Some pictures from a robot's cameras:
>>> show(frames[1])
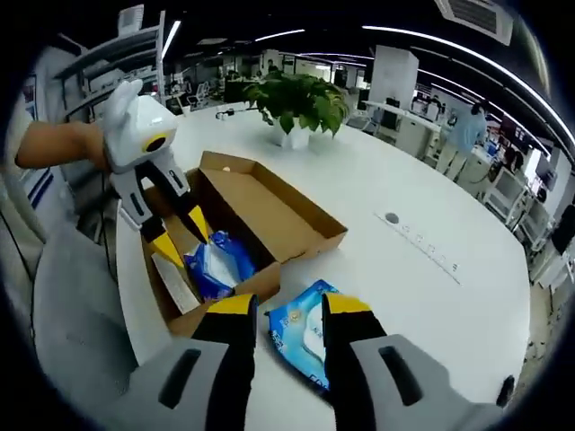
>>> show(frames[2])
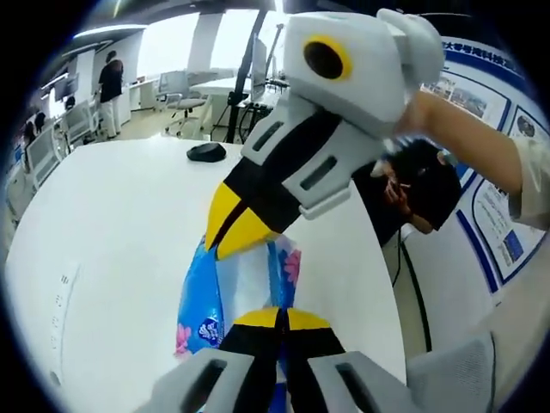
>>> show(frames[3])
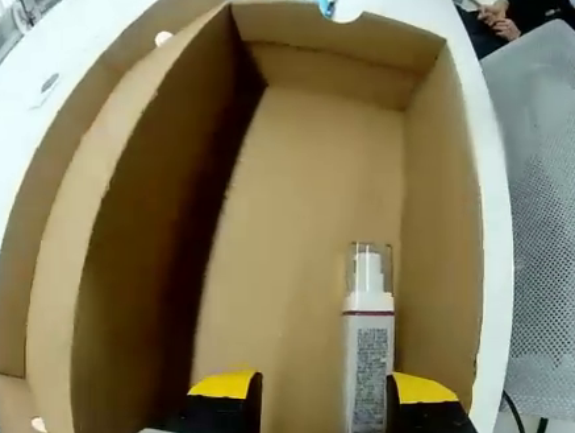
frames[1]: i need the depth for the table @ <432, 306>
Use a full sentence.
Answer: The distance from the camera to the table @ <432, 306> is 24.3 centimetres.
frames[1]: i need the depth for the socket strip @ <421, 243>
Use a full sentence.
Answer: The camera is separated from the socket strip @ <421, 243> by 36.0 centimetres.
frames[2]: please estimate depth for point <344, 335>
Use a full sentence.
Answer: Along the camera's viewing axis, point <344, 335> is 21.1 centimetres out.
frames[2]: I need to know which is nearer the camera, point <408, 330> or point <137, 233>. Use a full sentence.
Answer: Of point <408, 330> and point <137, 233>, nearest the camera position is point <137, 233>.
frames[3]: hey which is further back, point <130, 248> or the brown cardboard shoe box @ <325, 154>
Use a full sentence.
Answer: Comparing how far point <130, 248> and the brown cardboard shoe box @ <325, 154> are from the camera, the farther is the brown cardboard shoe box @ <325, 154>.
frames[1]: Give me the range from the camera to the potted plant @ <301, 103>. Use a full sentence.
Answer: The potted plant @ <301, 103> lies at roughly 53.3 centimetres from the camera.
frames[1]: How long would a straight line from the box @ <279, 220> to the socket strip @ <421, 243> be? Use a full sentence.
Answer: The distance of the box @ <279, 220> from the socket strip @ <421, 243> is about 33.5 centimetres.
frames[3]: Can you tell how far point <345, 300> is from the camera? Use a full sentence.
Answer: From where the picture was taken, point <345, 300> is about 15.1 centimetres away.
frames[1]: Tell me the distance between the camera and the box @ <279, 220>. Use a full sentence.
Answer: Along the camera's viewing axis, the box @ <279, 220> is 32.6 centimetres out.
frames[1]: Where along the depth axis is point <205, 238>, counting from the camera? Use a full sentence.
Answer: Looking through the camera, point <205, 238> is about 22.1 centimetres away.
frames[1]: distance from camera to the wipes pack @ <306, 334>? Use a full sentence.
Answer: From the lens, the wipes pack @ <306, 334> is about 18.9 centimetres away.
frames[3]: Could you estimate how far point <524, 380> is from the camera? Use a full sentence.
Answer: Point <524, 380> has a depth from the camera of 13.4 centimetres.
